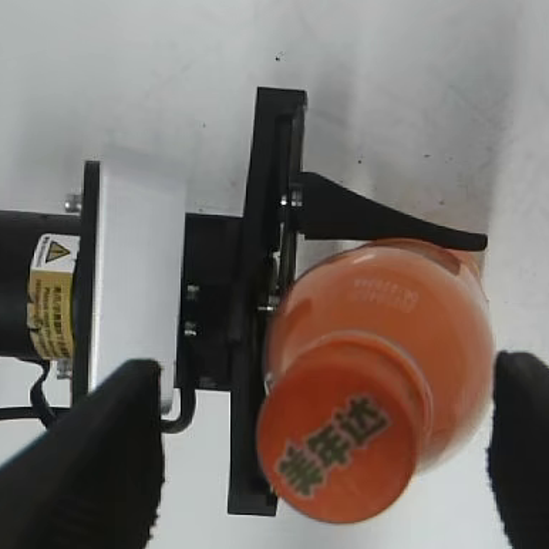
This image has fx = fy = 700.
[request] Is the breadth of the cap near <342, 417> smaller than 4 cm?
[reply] yes
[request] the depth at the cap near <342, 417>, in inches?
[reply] approximately 4.8 in
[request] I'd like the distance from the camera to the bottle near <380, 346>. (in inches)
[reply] approximately 5.4 in
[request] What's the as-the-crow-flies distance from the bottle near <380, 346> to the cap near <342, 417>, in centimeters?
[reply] approximately 1.9 cm
